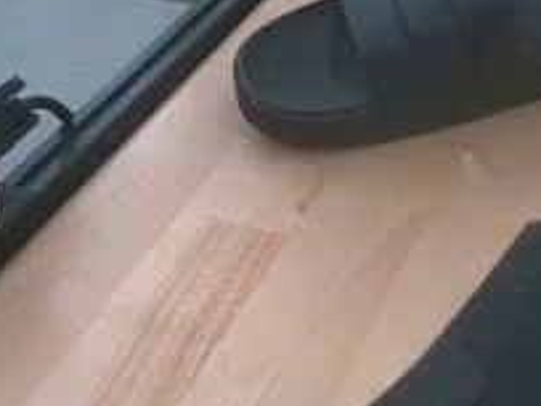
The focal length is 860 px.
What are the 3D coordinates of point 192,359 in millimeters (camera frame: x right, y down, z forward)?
(-24, 52, 309)

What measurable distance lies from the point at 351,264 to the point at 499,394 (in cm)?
26.7

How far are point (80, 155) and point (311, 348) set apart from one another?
0.142m

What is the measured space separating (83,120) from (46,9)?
1.876m

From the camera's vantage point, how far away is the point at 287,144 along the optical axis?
0.384 metres

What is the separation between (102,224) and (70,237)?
12 millimetres

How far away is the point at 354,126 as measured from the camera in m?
0.364

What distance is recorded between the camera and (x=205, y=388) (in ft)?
0.986

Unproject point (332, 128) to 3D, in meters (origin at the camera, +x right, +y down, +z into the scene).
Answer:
(0.027, -0.031, 0.365)

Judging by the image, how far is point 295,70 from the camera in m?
0.379

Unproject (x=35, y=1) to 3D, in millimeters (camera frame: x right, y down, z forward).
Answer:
(-542, -490, 2218)

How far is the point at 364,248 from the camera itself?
13.12 inches

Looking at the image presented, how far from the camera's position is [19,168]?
1.261 ft

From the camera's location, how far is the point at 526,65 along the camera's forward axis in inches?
14.05

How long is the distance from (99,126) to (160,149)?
2.8cm

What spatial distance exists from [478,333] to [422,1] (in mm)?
301

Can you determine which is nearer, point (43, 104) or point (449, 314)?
point (449, 314)

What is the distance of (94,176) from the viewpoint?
38.8 cm

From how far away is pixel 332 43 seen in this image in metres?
0.385
